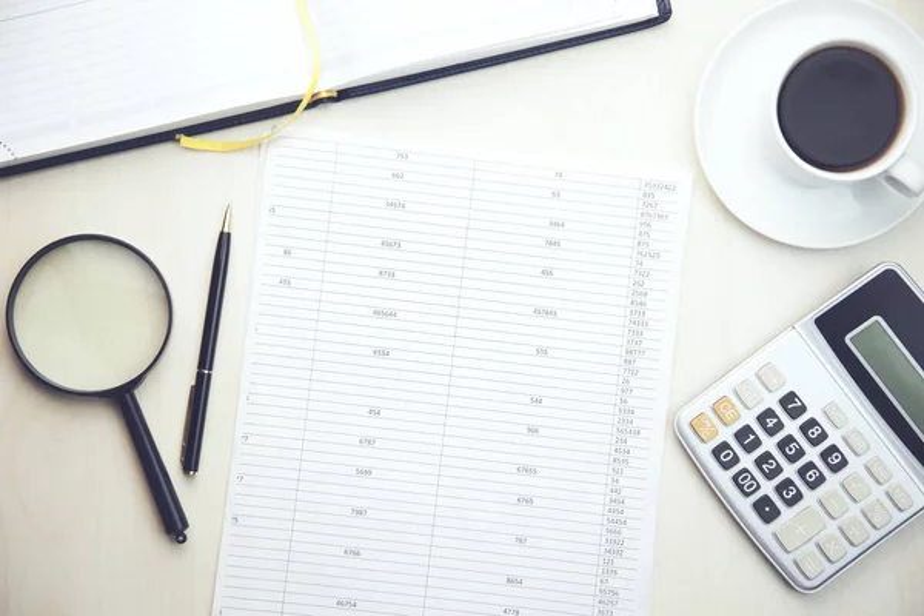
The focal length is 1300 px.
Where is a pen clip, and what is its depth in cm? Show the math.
Pixel: (187, 422)
Opposite edges: (180, 462), (193, 384)
Span in pixels = sqrt((193 - 180)**2 + (462 - 384)**2) = 79 px
Actual span ~ 4.0 cm
Distance from the camera = focal length * actual span / span in pixels = 1300 * 4.0 / 79 = 65.8 cm
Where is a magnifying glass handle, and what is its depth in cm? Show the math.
Pixel: (154, 468)
Opposite edges: (125, 393), (184, 542)
Span in pixels = sqrt((184 - 125)**2 + (542 - 393)**2) = 160 px
Actual span ~ 8.0 cm
Distance from the camera = focal length * actual span / span in pixels = 1300 * 8.0 / 160 = 65.0 cm
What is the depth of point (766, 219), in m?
0.650
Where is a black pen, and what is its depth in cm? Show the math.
Pixel: (208, 351)
Opposite edges: (187, 472), (230, 207)
Span in pixels = sqrt((230 - 187)**2 + (472 - 207)**2) = 268 px
Actual span ~ 13.4 cm
Distance from the camera = focal length * actual span / span in pixels = 1300 * 13.4 / 268 = 65.0 cm
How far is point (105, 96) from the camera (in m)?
0.644
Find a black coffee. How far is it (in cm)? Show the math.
Pixel: (841, 108)
Opposite edges: (786, 139), (895, 77)
Span in pixels = sqrt((895 - 786)**2 + (139 - 77)**2) = 125 px
Actual span ~ 6.0 cm
Distance from the camera = focal length * actual span / span in pixels = 1300 * 6.0 / 125 = 62.4 cm
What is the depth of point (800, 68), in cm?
62.4
